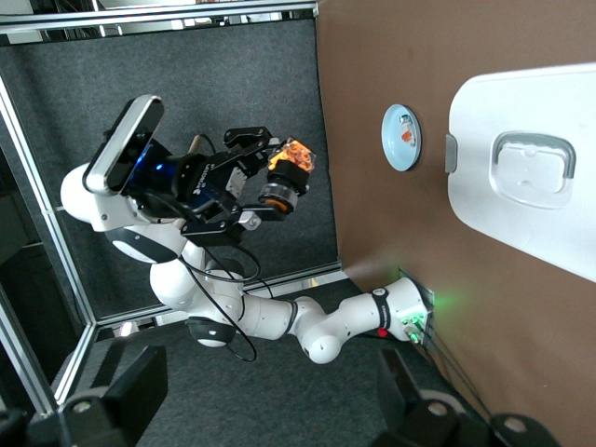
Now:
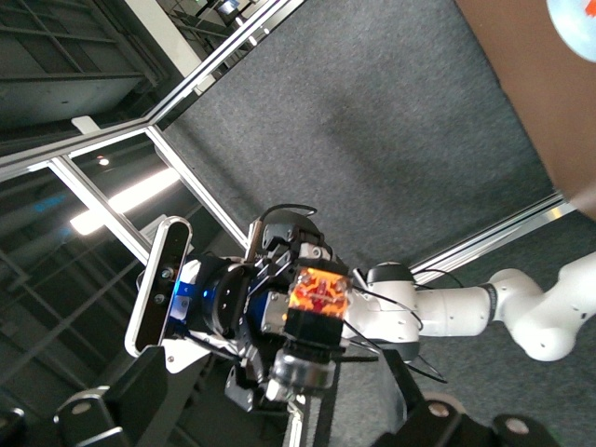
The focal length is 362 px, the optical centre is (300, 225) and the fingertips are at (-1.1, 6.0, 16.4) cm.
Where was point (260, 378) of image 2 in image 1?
[234, 211]
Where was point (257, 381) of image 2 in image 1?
[230, 214]
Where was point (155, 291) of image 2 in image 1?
[130, 144]
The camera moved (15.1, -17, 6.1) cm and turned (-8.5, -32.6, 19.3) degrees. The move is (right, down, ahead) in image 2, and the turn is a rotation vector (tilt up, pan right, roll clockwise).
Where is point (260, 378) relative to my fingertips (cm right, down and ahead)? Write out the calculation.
Same point in image 1: (234, 211)
Lens distortion: small
Corrected for the turn = (234, 211) rotated by (8.5, 32.6, -19.3) degrees = (434, 141)
Shift in y = 141 - 378 = -237 px
Pixels from centre = 141 - 225 = -84 px
Depth = (focal length * move down - pixels from centre * move ahead) / shift = (362 * (-17) - (-84) * 6.1) / (-237) = (-6154 - (-512.4)) / (-237) = -5641.6 / (-237) = 23.8 cm
Right of the camera ~ -2.7 cm
Down from the camera ~ 10.2 cm
Offset = (right, down, depth) - fingertips = (-2.7, 10.2, 23.8) - (-1.1, 6.0, 16.4) = (-1.6, 4.2, 7.4) cm
Is that point where the fingertips would close? no
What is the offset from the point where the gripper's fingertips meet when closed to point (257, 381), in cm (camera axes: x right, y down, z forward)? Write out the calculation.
Same point in image 1: (230, 214)
Lens distortion: small
Corrected for the turn = (230, 214) rotated by (8.5, 32.6, -19.3) degrees = (431, 146)
Shift in y = 146 - 381 = -235 px
Pixels from centre = 146 - 225 = -79 px
Depth = (focal length * move down - pixels from centre * move ahead) / shift = (362 * (-17) - (-79) * 6.1) / (-235) = (-6154 - (-481.9)) / (-235) = -5672.1 / (-235) = 24.1 cm
Right of the camera = (x - centre x) * depth / focal length = (257 - 300) * 24.1 / 362 = -2.9 cm
Down from the camera = (y - centre y) * depth / focal length = (381 - 225) * 24.1 / 362 = 10.4 cm
Offset = (right, down, depth) - fingertips = (-2.9, 10.4, 24.1) - (-1.1, 6.0, 16.4) = (-1.8, 4.4, 7.7) cm
Is that point where the fingertips would close? no
